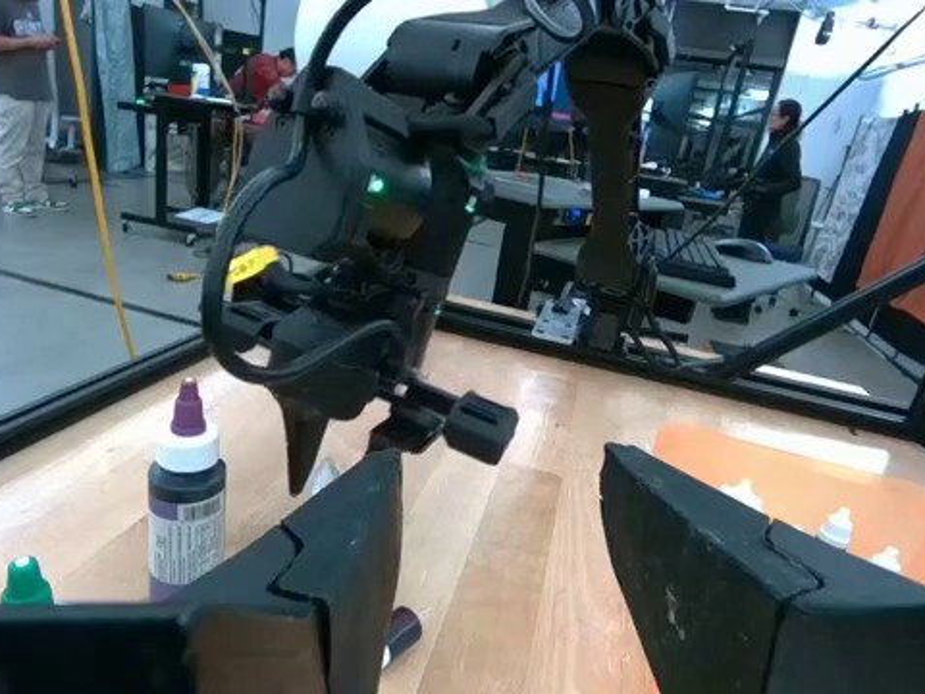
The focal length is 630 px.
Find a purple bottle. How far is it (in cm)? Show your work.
Pixel: (187, 506)
Endpoints: (148, 489), (225, 490)
Size in the image = sqrt((225 - 148)^2 + (490 - 489)^2) = 77 px
Real size: about 3.3 cm
Distance = focal length * real size / size in the image = 630 * 3.3 / 77 = 27.0 cm
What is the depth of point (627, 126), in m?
0.53
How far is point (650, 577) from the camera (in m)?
0.09
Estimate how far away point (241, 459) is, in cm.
44.3
